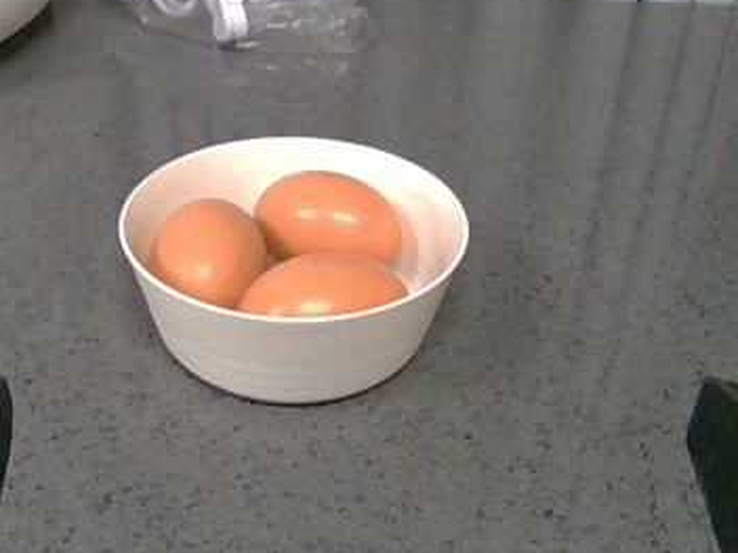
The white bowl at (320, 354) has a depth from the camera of 9.9in.
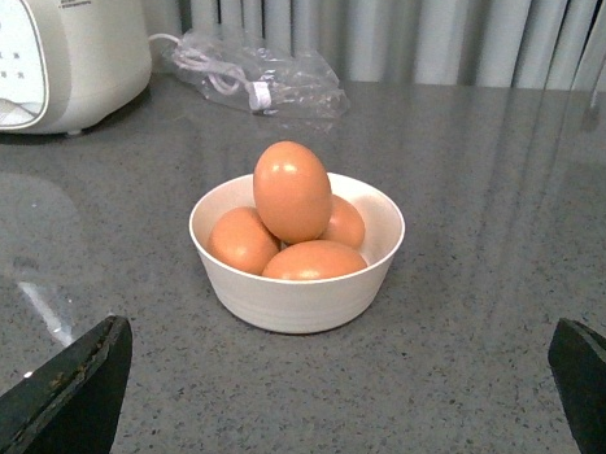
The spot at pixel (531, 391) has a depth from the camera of 9.7in.
